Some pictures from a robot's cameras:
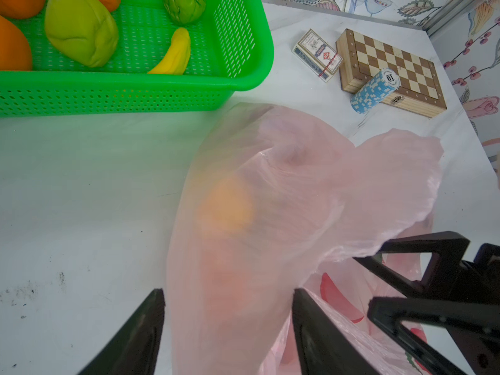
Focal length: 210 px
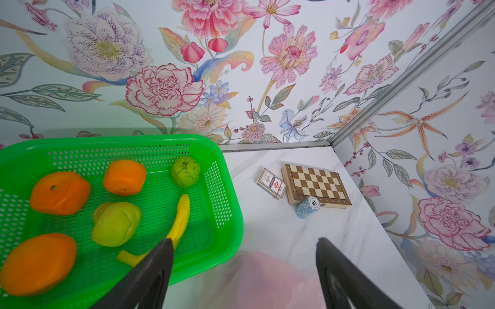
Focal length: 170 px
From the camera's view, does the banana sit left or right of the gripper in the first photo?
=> left
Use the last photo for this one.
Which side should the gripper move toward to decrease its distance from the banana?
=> left
